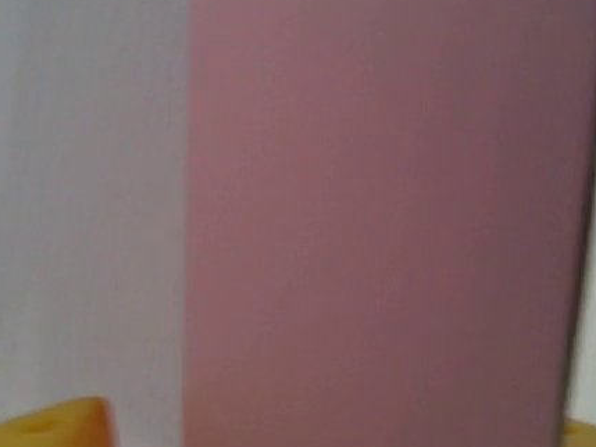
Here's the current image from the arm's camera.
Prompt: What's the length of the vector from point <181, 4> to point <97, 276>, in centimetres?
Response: 8.0 centimetres.

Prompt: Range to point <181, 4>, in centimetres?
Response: 14.9 centimetres.

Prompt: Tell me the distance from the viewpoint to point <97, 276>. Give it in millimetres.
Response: 154 millimetres.

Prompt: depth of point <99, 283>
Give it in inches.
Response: 6.1 inches.

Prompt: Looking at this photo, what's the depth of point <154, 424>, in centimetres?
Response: 16.1 centimetres.

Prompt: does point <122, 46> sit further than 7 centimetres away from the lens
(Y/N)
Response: Y.

